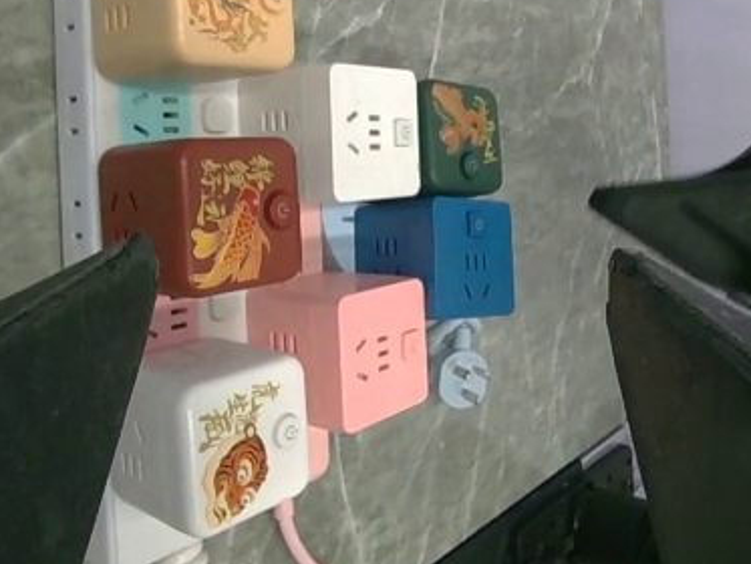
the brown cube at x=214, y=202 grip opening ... 7.4 cm
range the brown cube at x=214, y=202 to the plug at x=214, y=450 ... 8.7 cm
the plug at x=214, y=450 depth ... 27.7 cm
